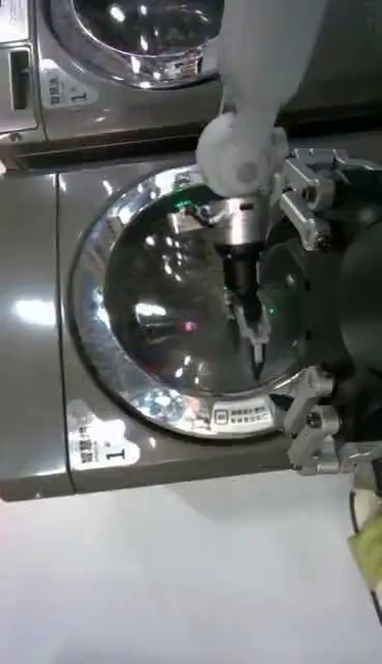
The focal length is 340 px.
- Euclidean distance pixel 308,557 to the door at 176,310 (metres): 1.07
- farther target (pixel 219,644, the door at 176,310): pixel 219,644
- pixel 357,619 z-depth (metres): 1.13
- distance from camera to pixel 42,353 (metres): 0.63
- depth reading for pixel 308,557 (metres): 1.19
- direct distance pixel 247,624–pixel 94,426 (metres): 1.04
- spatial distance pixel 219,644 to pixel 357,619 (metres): 0.47
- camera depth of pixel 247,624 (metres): 1.14
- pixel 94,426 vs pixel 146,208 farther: pixel 146,208
